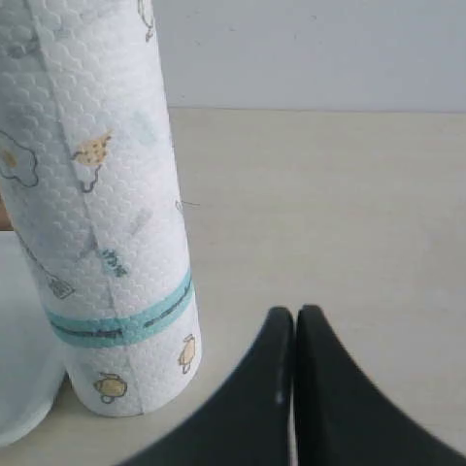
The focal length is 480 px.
Is the paper towel roll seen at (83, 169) still farther away than 14 centimetres along the line the tool tip is pointing?
=> Nope.
Left or right of the claw is the paper towel roll?
=> Left.
Up or down, and how much, to bring the fingers in line with the paper towel roll in the wrist camera picture?
=> 1.9 centimetres up.
